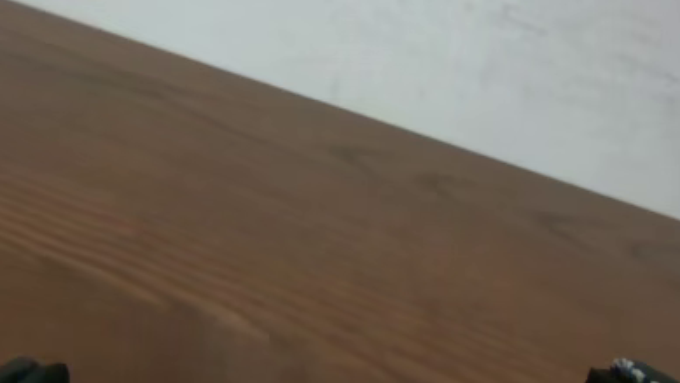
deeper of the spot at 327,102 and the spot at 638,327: The spot at 327,102.
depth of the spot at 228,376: 293 millimeters.
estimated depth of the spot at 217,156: 473 millimeters.
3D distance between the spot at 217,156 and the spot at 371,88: 213 millimeters.
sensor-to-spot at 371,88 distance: 615 millimeters.
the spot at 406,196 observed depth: 503 millimeters.
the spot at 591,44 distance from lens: 560 millimeters.
